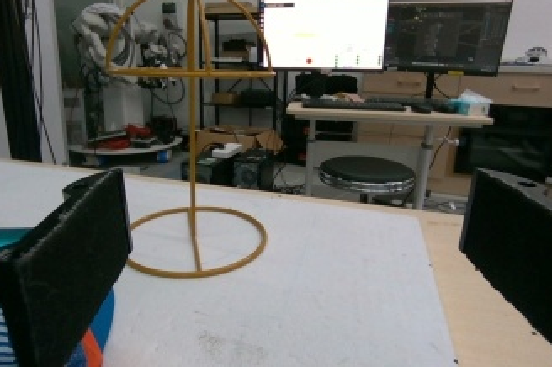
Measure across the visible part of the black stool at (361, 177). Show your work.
Physical size ≈ 28.9 cm
Opposite edges: (321, 174), (413, 183)
Size in the image = sqrt((413 - 321)^2 + (183 - 174)^2) = 92 px
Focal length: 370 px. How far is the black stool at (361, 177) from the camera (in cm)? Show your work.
Distance from the camera = focal length * physical size / size in the image = 370 * 28.9 / 92 = 116.2 cm
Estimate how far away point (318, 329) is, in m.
0.267
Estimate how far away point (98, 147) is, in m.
2.935
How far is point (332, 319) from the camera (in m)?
0.278
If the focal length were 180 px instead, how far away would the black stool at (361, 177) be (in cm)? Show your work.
Distance from the camera = focal length * physical size / size in the image = 180 * 28.9 / 92 = 56.5 cm
